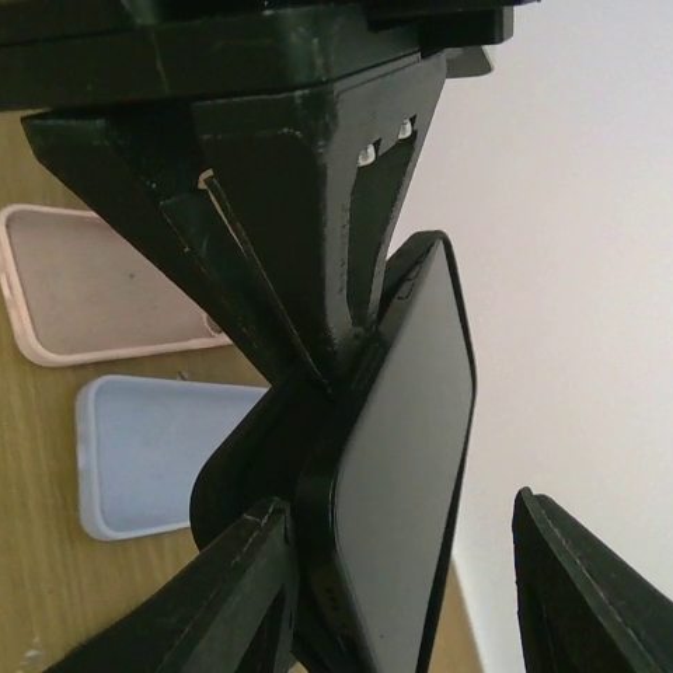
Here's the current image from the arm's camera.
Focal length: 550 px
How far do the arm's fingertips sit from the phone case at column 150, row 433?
22.4 centimeters
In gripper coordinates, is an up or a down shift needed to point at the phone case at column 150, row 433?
down
